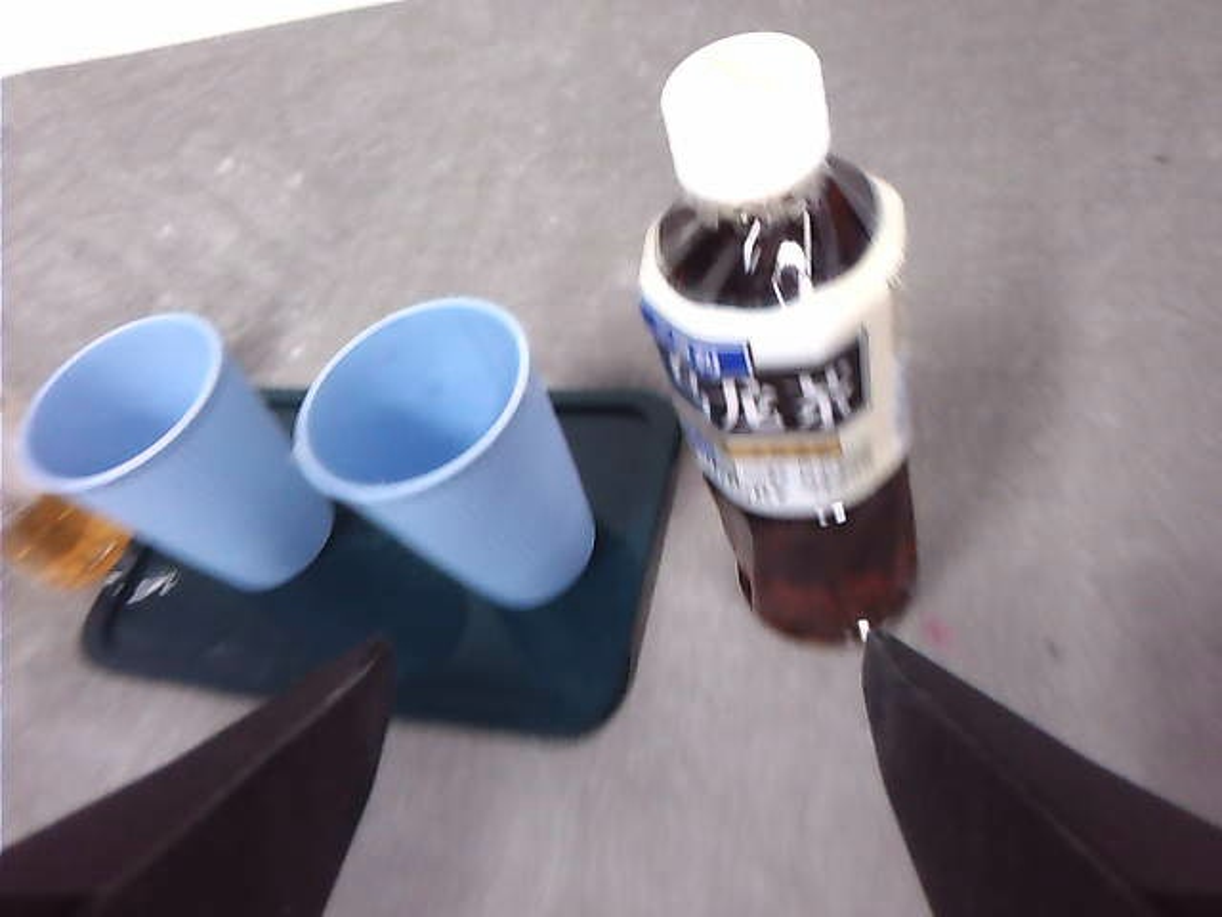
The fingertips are 188 mm off the work surface.
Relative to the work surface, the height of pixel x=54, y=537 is 29 mm.
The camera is 303 mm above the work surface.
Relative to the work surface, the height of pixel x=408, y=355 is 93 mm.
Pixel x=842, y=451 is 121 mm above the work surface.
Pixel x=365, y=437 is 85 mm above the work surface.
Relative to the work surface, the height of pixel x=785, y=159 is 195 mm.
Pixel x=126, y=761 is 0 mm above the work surface.
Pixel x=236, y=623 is 0 mm above the work surface.
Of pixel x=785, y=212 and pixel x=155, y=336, pixel x=155, y=336 is lower.
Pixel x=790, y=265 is 176 mm above the work surface.
